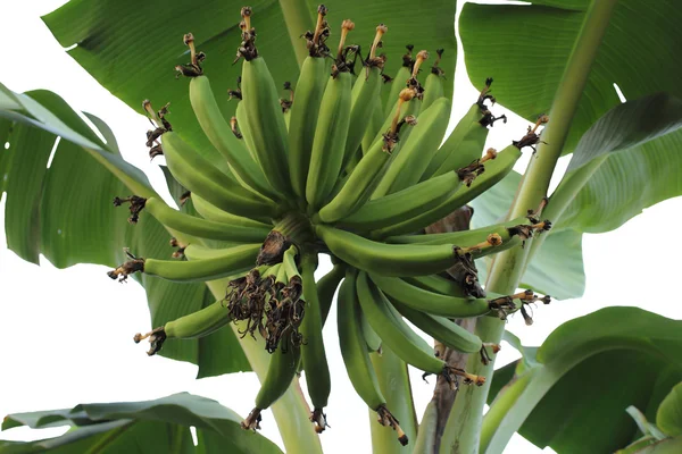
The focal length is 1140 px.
Tell me how far into the scene the green banana at pixel (x=314, y=344) sits, measured from the camera. Tell me briefly.
Maybe 1.14 m.
Distance of the spot at pixel (x=426, y=331) from the lens? Answer in a sentence.
The camera is 1.20 m from the spot at pixel (x=426, y=331).
Please report the distance between the lens and the spot at pixel (x=78, y=34). Answer in a sentence.
The depth is 1.58 m.
Let me know the depth of the spot at pixel (x=509, y=101). Tell me briefly.
Roughly 1.69 m.
